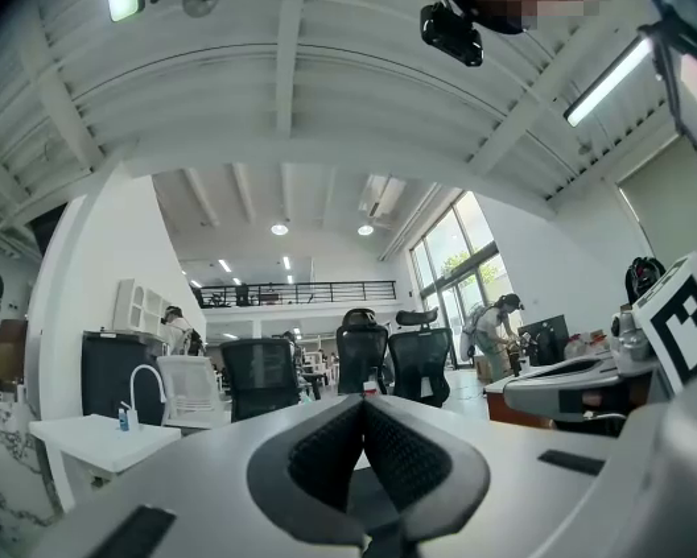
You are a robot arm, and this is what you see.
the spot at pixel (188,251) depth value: 584.3 cm.
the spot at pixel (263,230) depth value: 646.8 cm.
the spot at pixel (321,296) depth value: 641.1 cm.
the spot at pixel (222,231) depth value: 616.3 cm.
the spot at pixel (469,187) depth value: 186.0 cm.
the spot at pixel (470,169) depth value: 175.6 cm.
